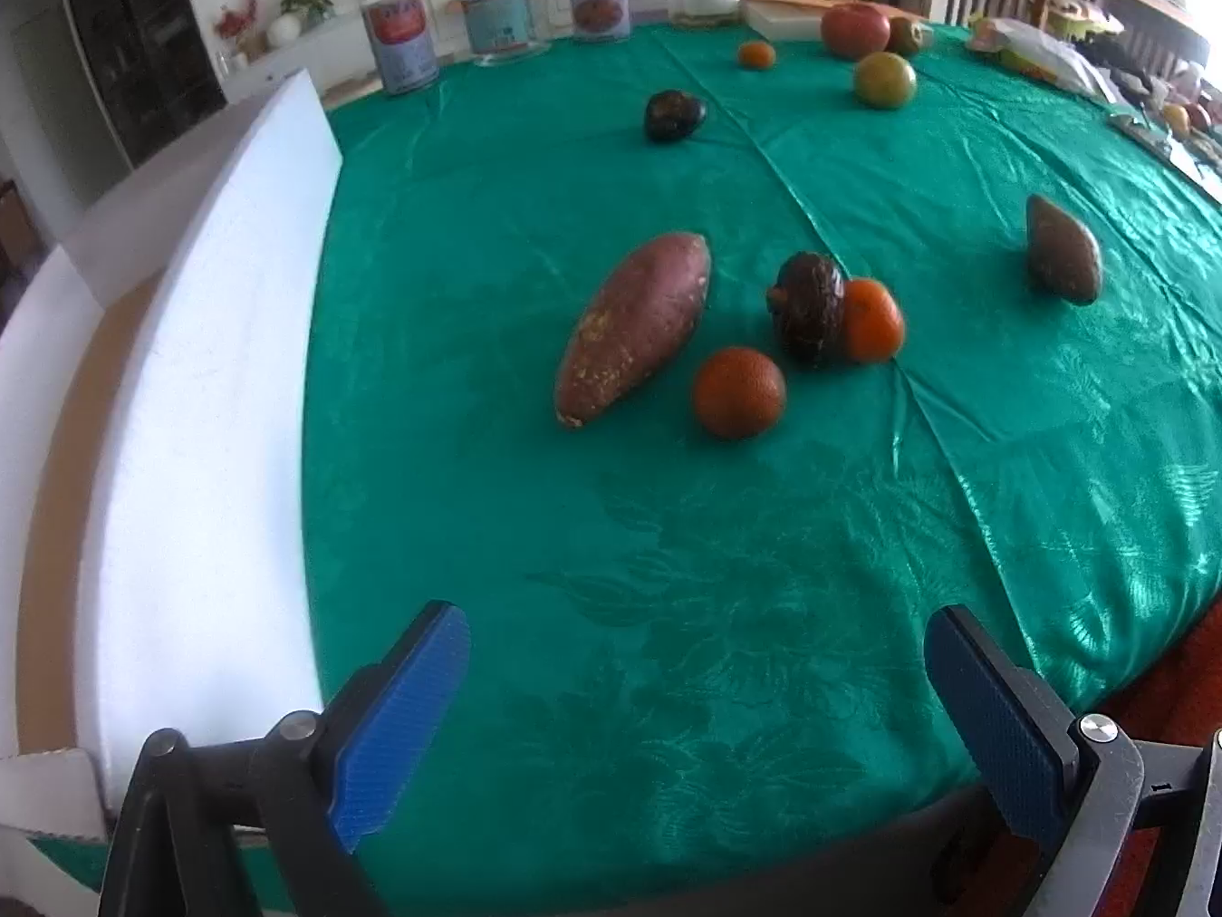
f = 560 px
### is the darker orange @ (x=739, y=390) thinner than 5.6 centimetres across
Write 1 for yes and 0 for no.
1

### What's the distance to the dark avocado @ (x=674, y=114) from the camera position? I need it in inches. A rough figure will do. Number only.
12

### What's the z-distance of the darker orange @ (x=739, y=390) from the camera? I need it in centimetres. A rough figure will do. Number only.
18

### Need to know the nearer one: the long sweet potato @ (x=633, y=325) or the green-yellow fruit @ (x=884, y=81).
long sweet potato

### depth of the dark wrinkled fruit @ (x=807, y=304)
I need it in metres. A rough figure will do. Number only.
0.19

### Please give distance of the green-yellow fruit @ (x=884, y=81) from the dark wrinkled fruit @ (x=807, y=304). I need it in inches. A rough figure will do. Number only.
11

